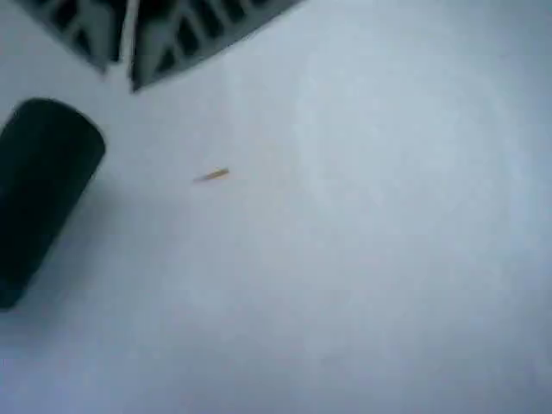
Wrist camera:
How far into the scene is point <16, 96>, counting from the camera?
Point <16, 96> sits 0.182 m from the camera.
